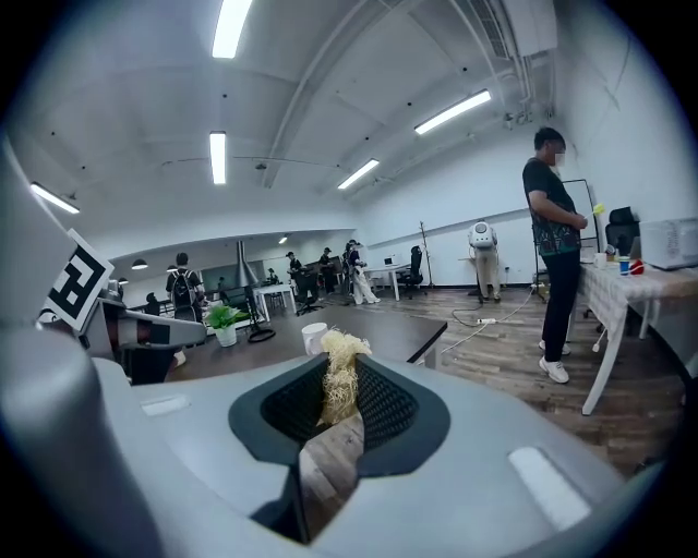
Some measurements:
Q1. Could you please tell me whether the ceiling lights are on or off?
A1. They are on.

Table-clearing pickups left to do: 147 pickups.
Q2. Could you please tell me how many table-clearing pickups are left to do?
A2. There are 147 pickups left to do.

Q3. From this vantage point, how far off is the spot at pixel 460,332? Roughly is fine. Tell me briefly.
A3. 165 cm or so.

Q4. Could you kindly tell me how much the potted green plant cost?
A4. I'm sorry, but I can't tell the plant's price from the photo.

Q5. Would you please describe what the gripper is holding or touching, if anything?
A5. The gripper appears to be holding a pale yellow, stringy, shredded-looking bundle between its dark jaws.

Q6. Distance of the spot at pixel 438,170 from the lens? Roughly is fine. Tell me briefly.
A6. The camera is 294 cm from the spot at pixel 438,170.

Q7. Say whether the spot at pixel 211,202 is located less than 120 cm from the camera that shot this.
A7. No

